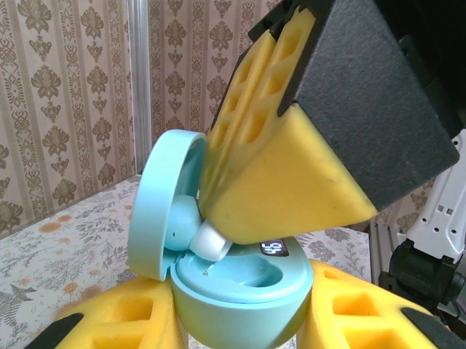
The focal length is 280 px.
Taking its longest dimension, the round lid measures about 4.1 centimetres.
Ranking the charging case and the small display by depth, the farther comes out as the small display.
Measured in 3D, the distance from the charging case at (245, 299) to the round lid at (165, 217) is 2.7 centimetres.
